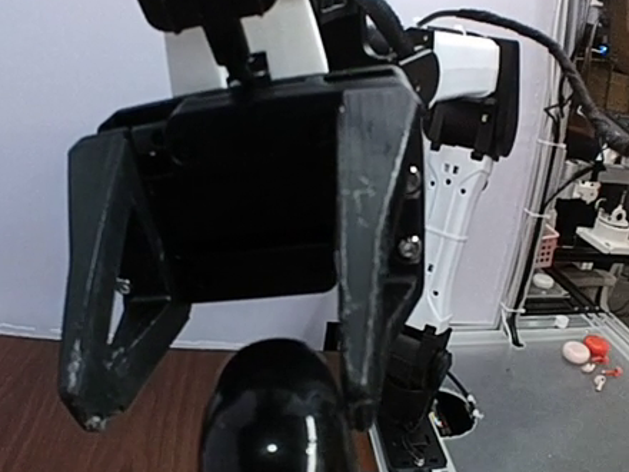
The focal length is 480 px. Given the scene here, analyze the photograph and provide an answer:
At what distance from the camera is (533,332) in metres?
0.785

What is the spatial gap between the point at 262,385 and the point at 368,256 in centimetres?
3.3

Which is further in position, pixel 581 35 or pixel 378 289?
pixel 581 35

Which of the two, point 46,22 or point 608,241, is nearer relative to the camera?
point 46,22

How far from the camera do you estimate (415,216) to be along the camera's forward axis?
0.137 m

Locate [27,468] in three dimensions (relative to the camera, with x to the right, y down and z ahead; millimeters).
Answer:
(-314, 258, 423)

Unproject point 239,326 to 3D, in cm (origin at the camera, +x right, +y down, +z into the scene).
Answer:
(-11.6, 14.1, 73.4)

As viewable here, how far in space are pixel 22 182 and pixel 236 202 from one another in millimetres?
641

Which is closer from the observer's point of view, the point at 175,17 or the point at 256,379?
the point at 256,379

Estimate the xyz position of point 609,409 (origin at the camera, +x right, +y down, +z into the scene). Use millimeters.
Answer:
(437, 251, 587)

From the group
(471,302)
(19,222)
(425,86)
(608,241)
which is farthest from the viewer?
(608,241)

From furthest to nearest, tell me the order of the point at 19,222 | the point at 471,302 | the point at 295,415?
1. the point at 471,302
2. the point at 19,222
3. the point at 295,415

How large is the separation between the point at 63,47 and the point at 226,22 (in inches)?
23.45

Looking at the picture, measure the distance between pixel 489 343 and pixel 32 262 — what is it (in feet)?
2.473

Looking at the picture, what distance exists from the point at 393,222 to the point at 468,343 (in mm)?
709

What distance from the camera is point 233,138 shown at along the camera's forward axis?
13.3cm

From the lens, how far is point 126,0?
0.560 metres

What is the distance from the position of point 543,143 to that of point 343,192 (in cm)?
67.9

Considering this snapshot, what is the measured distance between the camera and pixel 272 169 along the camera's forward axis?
5.46 inches

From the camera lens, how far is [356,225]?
0.324 ft

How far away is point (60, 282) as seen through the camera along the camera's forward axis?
0.689 meters

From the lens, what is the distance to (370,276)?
9.2 cm

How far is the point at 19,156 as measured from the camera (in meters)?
0.617
